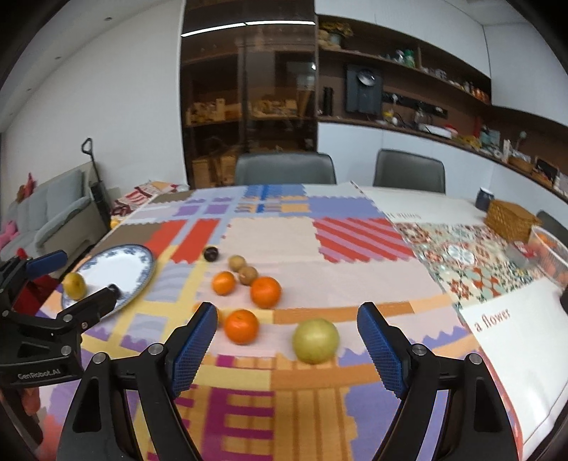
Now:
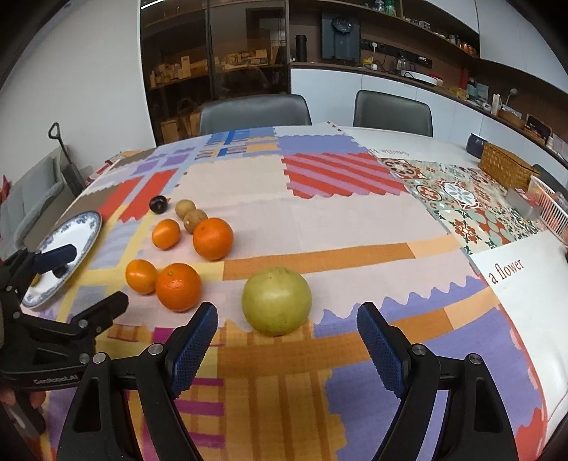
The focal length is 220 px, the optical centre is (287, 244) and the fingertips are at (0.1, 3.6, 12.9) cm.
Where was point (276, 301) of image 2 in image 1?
[318, 340]
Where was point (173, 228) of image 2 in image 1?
[230, 279]
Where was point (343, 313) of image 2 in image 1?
[359, 351]
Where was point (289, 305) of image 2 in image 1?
[326, 343]
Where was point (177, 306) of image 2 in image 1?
[241, 340]
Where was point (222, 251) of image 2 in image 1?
[273, 302]
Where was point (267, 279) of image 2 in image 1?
[313, 326]
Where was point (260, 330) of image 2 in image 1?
[303, 360]
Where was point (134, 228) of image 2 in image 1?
[188, 271]
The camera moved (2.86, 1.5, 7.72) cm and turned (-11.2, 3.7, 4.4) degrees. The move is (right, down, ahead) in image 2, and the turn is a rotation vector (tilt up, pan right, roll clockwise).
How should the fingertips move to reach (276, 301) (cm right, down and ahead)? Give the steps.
In image 1: (318, 340)
Lens distortion: too large to triangulate
Depth ≈ 13.1 cm
Right of the camera = (x - centre x) × depth / focal length = (276 - 287) × 13.1 / 220 = -0.7 cm
Down from the camera = (y - centre y) × depth / focal length = (301 - 244) × 13.1 / 220 = 3.4 cm
From the fingertips = (right, down, depth) - fingertips = (-0.7, 3.4, 13.1) - (0.1, 3.6, 12.9) = (-0.8, -0.2, 0.2) cm
Between the fingers? yes
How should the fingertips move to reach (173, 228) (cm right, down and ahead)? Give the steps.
In image 1: (230, 279)
Lens distortion: too large to triangulate
Depth ≈ 21.0 cm
Right of the camera ≈ -12.1 cm
Down from the camera ≈ -1.7 cm
From the fingertips = (right, down, depth) - fingertips = (-12.1, -1.7, 21.0) - (0.1, 3.6, 12.9) = (-12.2, -5.3, 8.1) cm
Between the fingers? no
